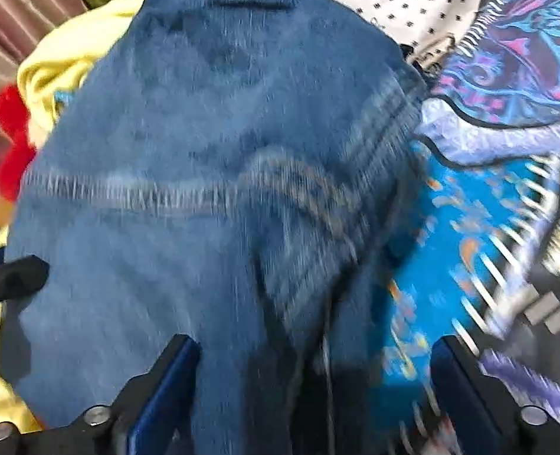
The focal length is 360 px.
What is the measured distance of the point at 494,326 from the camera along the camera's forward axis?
118 mm

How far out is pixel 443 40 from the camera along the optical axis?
0.275m

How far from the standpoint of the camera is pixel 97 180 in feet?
0.524

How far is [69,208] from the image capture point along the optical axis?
0.520 feet

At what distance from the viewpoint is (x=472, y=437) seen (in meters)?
0.066

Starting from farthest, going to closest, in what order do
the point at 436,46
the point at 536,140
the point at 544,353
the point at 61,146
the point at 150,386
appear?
1. the point at 436,46
2. the point at 61,146
3. the point at 536,140
4. the point at 544,353
5. the point at 150,386

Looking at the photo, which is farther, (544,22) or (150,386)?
(544,22)

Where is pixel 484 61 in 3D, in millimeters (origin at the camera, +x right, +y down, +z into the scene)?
(156, -134, 231)

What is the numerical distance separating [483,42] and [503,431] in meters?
0.298

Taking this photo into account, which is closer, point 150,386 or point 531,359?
point 150,386

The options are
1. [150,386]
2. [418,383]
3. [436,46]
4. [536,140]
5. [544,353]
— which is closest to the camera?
[150,386]

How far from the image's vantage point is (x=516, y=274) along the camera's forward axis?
119 millimetres

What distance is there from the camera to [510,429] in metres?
0.057

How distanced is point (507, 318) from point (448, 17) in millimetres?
303

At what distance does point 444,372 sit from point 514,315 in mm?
50

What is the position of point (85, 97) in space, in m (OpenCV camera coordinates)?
(-0.118, -0.078, 0.187)

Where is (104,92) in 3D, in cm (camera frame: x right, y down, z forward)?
(-10.3, -7.9, 18.5)

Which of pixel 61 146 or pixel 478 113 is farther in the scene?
pixel 478 113

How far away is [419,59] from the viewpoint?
0.880 ft

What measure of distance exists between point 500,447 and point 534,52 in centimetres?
28.3

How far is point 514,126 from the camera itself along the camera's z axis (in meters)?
0.173

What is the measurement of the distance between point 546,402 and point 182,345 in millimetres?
126

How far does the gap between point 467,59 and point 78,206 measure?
28.2cm
